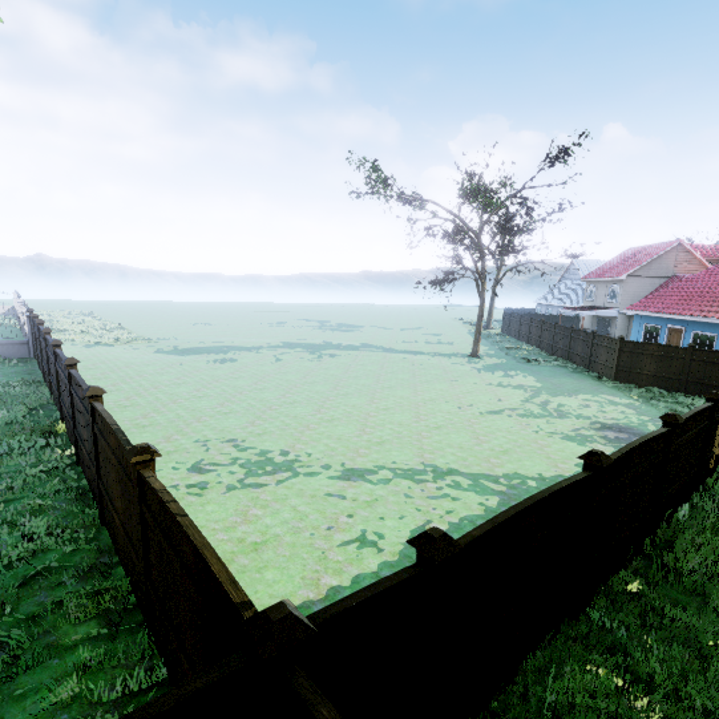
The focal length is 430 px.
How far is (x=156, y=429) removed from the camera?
12.8 metres

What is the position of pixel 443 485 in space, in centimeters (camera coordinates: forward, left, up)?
(980, -198, -298)

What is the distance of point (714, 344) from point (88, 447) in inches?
1088

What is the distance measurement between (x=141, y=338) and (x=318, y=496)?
28802 millimetres

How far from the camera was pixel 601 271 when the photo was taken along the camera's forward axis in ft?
138

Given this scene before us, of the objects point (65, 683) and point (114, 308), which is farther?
point (114, 308)

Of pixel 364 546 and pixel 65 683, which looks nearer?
pixel 65 683

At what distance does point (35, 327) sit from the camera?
65.3 feet

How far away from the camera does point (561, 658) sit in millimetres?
4943

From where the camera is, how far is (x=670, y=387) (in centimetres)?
2033

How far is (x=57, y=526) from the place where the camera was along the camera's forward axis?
7694 mm

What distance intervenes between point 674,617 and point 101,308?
68.8m

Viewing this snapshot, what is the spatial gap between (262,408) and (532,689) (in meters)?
12.2

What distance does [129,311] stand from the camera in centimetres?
5820

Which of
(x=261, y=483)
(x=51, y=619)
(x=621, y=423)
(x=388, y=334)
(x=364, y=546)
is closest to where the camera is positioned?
(x=51, y=619)

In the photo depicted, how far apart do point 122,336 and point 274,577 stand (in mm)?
31605

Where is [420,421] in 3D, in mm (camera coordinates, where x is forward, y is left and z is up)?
(14547, -2134, -2186)

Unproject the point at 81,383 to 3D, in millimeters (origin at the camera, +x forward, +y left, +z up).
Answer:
(8361, 5352, -484)

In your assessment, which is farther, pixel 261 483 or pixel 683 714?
pixel 261 483

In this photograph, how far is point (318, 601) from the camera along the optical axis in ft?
19.7

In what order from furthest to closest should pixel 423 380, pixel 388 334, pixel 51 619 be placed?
pixel 388 334
pixel 423 380
pixel 51 619

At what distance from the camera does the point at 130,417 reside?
545 inches

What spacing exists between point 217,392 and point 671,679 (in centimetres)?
1592
